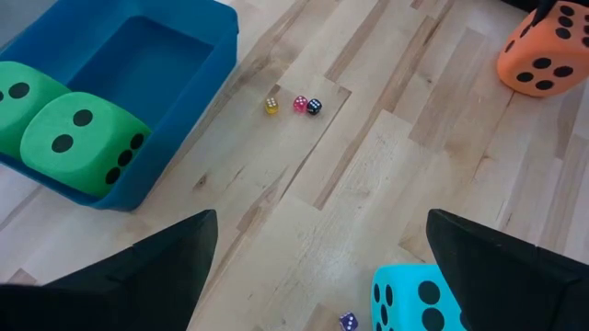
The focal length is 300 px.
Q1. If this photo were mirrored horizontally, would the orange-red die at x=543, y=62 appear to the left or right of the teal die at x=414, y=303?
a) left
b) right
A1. a

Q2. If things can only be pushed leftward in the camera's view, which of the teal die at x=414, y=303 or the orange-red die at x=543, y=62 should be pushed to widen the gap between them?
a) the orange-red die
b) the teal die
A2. b

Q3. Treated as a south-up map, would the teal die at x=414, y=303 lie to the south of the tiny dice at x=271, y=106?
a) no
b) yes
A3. a

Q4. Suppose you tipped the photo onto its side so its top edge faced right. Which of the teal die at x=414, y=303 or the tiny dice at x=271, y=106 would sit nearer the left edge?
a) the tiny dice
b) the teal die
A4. b

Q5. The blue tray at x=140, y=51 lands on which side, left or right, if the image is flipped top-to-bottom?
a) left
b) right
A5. a

